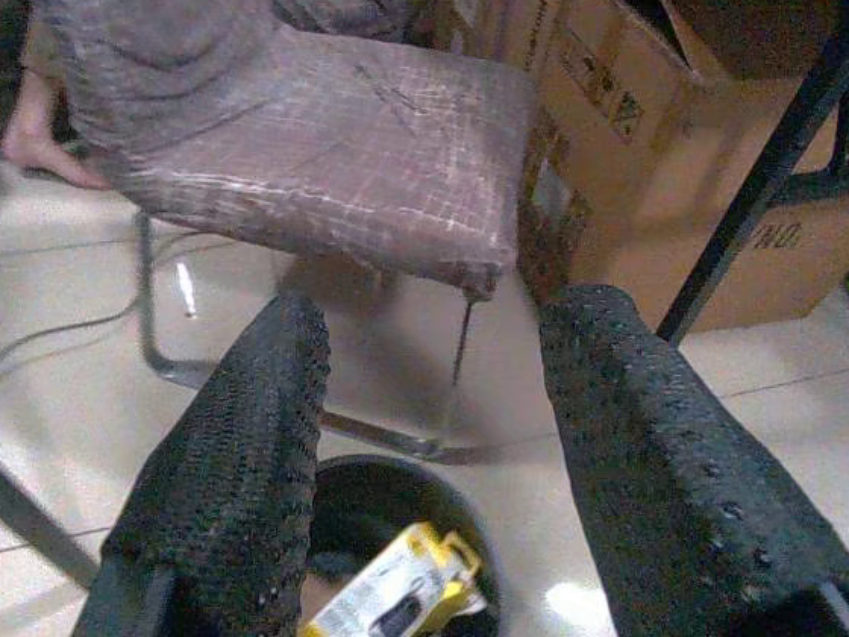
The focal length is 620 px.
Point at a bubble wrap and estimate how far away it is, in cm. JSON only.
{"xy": [247, 128], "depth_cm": 71.2}
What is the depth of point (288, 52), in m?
0.843
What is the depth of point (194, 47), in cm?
71.8
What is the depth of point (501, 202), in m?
0.644
